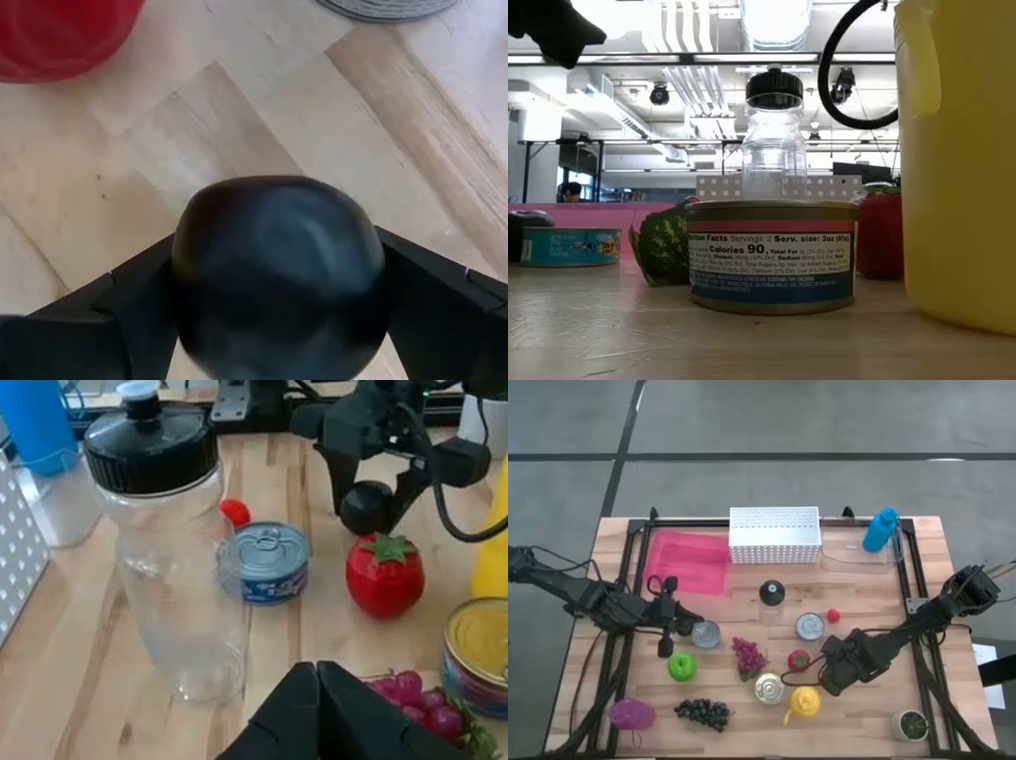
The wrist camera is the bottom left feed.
Compared with the fingertips, the black lid at (152, 448) sits off to the side by 6.7 centimeters left.
Compared with the fingertips, the dark round fruit at (365, 505) sits off to the side by 7.9 centimeters right.
